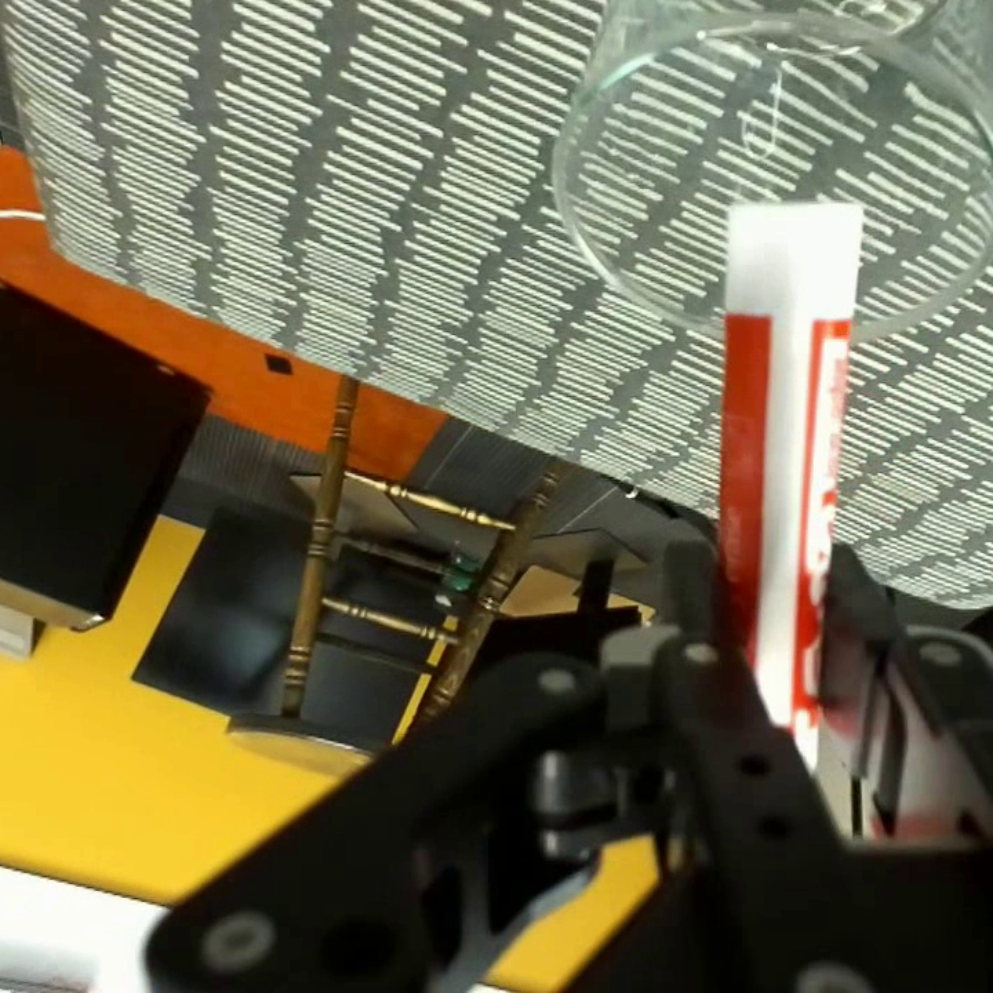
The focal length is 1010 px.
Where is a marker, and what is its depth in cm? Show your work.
Pixel: (786, 414)
Opposite edges: (723, 478), (834, 487)
Apparent size = sqrt((834 - 723)^2 + (487 - 478)^2) = 111 px
Physical size: about 1.6 cm
Depth = focal length * physical size / apparent size = 1010 * 1.6 / 111 = 14.6 cm
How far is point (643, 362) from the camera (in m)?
0.38
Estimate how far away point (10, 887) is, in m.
2.00
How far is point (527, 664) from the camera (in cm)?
12.1
